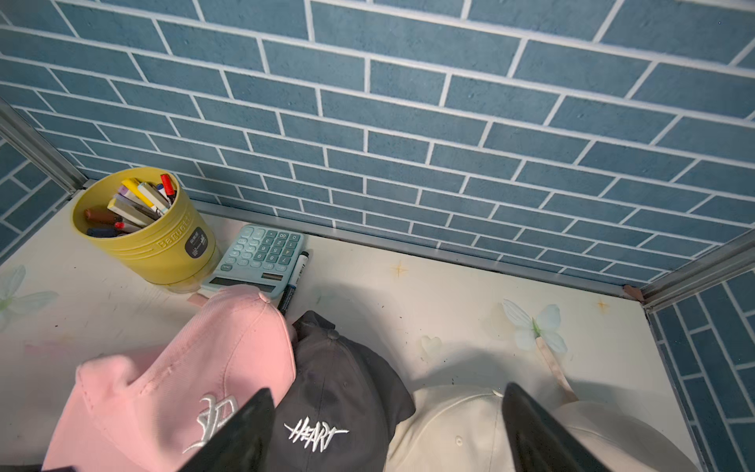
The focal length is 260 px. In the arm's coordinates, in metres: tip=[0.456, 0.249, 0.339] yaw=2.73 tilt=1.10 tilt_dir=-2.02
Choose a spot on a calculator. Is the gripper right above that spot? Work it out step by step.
Calculator: pixel (258, 262)
Going straight down, the gripper lands at: (365, 434)
Error right in the image: about -0.192 m
Error up in the image: about 0.226 m
Image right, in the arm's axes = (cos(yaw), sin(yaw)) = (cos(2.73), sin(2.73)) = (-0.916, 0.400)
Image up, in the arm's axes = (-sin(yaw), cos(yaw)) = (-0.400, -0.916)
Move = error right * image right + error up * image up = -0.192 * (-0.916, 0.400) + 0.226 * (-0.400, -0.916) = (0.085, -0.284) m
Target = tip + move = (0.456, 0.249) + (0.085, -0.284) = (0.541, -0.035) m
Length of the move = sqrt(0.085^2 + (-0.284)^2) = 0.296 m
Lined up (within 0.02 m)? 0.296 >= 0.02, so no
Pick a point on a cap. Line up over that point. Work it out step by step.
Cap: pixel (344, 405)
Going straight down, the gripper lands at: (365, 434)
Error right in the image: about -0.023 m
Error up in the image: about 0.024 m
Image right, in the arm's axes = (cos(yaw), sin(yaw)) = (cos(2.73), sin(2.73)) = (-0.916, 0.400)
Image up, in the arm's axes = (-sin(yaw), cos(yaw)) = (-0.400, -0.916)
Move = error right * image right + error up * image up = -0.023 * (-0.916, 0.400) + 0.024 * (-0.400, -0.916) = (0.011, -0.031) m
Target = tip + move = (0.456, 0.249) + (0.011, -0.031) = (0.467, 0.218) m
Length of the move = sqrt(0.011^2 + (-0.031)^2) = 0.033 m
Lined up already (within 0.02 m)? 0.033 >= 0.02, so no
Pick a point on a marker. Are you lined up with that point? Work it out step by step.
Marker: pixel (302, 258)
Going straight down, the gripper lands at: (365, 434)
Error right in the image: about -0.122 m
Error up in the image: about 0.246 m
Image right, in the arm's axes = (cos(yaw), sin(yaw)) = (cos(2.73), sin(2.73)) = (-0.916, 0.400)
Image up, in the arm's axes = (-sin(yaw), cos(yaw)) = (-0.400, -0.916)
Move = error right * image right + error up * image up = -0.122 * (-0.916, 0.400) + 0.246 * (-0.400, -0.916) = (0.013, -0.274) m
Target = tip + move = (0.456, 0.249) + (0.013, -0.274) = (0.469, -0.025) m
Length of the move = sqrt(0.013^2 + (-0.274)^2) = 0.274 m
Lined up (within 0.02 m)? 0.274 >= 0.02, so no
